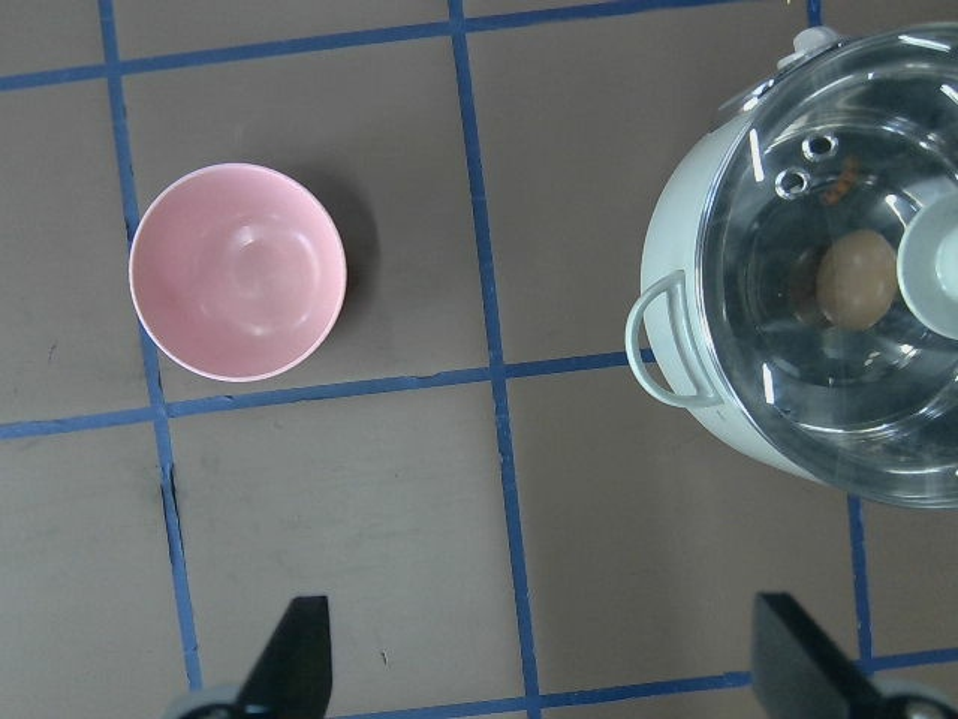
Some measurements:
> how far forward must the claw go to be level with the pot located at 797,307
Around 0.251 m to go.
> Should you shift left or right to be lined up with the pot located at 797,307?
right
